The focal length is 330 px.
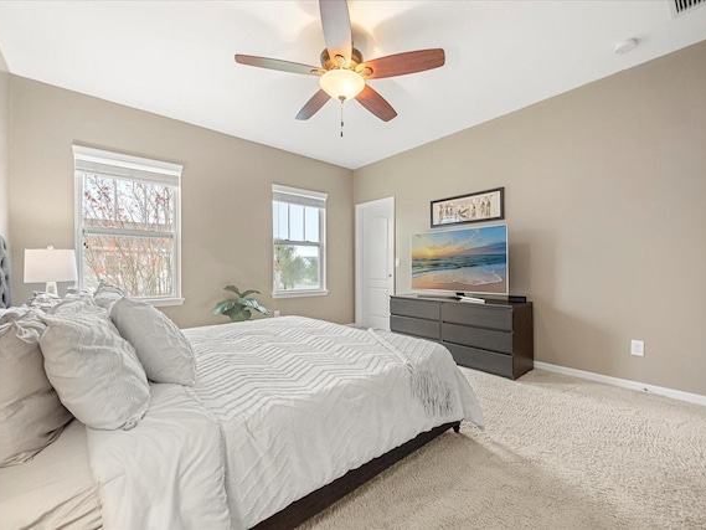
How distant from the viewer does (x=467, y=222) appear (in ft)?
12.8

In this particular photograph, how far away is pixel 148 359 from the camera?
136 cm

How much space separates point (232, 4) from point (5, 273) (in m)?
2.30

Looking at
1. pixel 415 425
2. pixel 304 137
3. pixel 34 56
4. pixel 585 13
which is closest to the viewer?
pixel 415 425

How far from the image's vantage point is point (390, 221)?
4.98 m

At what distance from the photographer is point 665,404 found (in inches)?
95.4

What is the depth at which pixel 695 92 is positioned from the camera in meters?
2.42

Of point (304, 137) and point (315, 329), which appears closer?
point (315, 329)

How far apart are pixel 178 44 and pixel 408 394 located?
2.86m

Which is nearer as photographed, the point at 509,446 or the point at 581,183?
the point at 509,446

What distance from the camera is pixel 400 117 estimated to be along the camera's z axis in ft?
11.8

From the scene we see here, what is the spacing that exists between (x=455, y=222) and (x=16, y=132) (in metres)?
4.33

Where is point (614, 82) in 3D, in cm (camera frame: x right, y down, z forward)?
(227, -158, 281)

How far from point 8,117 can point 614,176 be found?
519 centimetres

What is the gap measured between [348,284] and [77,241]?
3.36 metres

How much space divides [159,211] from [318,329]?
99.9 inches

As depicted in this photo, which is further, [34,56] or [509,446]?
[34,56]

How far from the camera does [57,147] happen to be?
316 cm

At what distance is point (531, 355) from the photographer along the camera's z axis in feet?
10.8

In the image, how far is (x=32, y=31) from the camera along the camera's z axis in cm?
241

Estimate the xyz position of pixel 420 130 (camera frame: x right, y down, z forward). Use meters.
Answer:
(0.81, -1.62, 3.99)

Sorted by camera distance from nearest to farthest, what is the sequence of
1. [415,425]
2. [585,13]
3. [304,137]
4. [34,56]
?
[415,425], [585,13], [34,56], [304,137]

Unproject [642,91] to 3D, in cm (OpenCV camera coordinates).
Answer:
(239, -143, 267)
